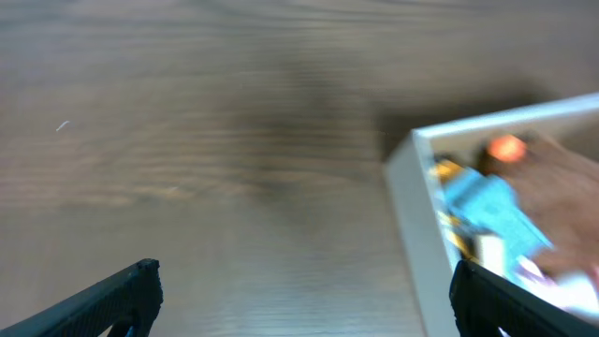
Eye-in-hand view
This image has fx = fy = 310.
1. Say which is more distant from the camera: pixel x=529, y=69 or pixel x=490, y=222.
Pixel x=529, y=69 is more distant.
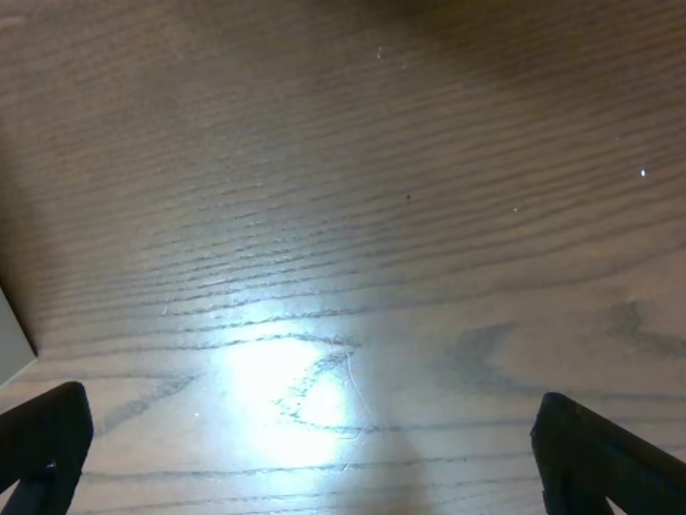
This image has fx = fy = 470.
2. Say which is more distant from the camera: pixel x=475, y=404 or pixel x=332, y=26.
Pixel x=475, y=404 is more distant.
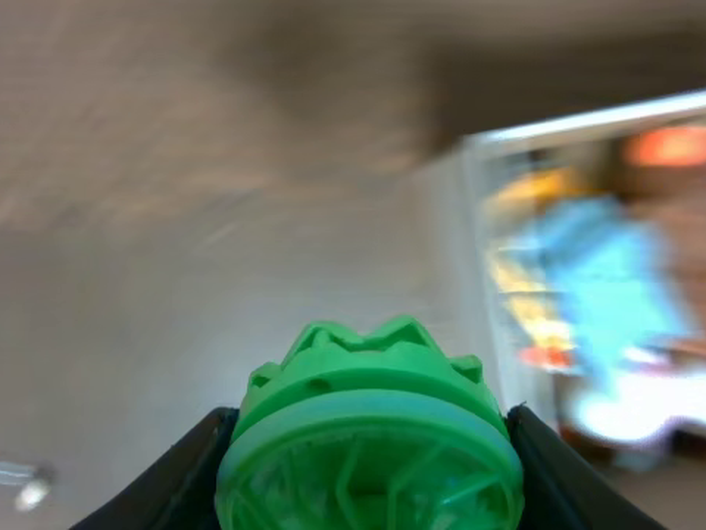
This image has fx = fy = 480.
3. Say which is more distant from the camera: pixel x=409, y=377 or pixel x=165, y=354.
Pixel x=165, y=354 is more distant.
